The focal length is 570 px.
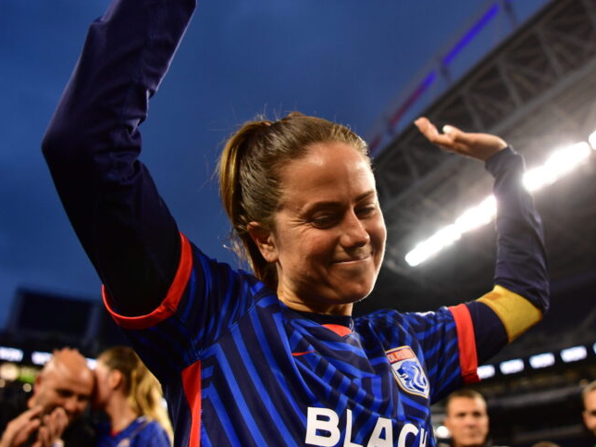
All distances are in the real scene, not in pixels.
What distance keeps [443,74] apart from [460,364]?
1283 centimetres

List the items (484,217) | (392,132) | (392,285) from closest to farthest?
1. (392,285)
2. (484,217)
3. (392,132)

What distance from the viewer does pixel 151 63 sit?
914mm

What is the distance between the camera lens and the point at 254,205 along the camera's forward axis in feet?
3.62

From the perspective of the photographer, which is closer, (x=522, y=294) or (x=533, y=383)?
(x=522, y=294)

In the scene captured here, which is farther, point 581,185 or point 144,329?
point 581,185

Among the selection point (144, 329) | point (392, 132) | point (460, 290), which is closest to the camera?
point (144, 329)

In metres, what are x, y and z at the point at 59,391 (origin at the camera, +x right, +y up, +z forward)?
(-1.14, -0.81, 2.87)

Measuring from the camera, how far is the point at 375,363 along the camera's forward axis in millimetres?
1092

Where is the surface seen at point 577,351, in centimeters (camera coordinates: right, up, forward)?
(704, -323, 1386)

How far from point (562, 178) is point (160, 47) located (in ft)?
37.5

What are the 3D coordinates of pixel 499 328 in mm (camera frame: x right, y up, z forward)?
(494, -257, 1362)

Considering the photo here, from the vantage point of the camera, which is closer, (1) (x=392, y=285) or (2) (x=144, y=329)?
(2) (x=144, y=329)

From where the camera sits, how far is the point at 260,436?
2.99ft

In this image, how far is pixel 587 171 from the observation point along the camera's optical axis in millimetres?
12208

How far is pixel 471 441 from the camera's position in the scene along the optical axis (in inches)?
163

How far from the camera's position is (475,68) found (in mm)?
10526

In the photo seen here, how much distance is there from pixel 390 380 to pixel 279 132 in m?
0.52

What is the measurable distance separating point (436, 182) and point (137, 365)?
9096 mm

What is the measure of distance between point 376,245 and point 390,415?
31cm

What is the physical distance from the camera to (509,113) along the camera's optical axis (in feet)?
33.8

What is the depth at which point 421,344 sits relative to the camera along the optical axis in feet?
4.21

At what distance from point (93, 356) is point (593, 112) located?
18483mm
